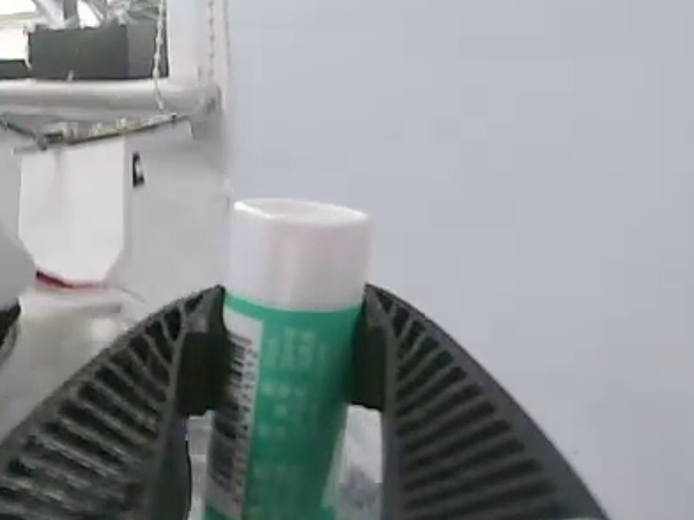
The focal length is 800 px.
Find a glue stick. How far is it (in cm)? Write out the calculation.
Pixel: (296, 253)
Edge pixels: (228, 379), (348, 393)
Apparent size = sqrt((348 - 228)^2 + (393 - 379)^2) = 121 px
Physical size: about 1.8 cm
Distance = focal length * physical size / apparent size = 800 * 1.8 / 121 = 11.9 cm
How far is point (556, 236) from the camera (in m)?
0.457
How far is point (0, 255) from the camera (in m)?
0.164
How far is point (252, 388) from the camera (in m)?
0.116
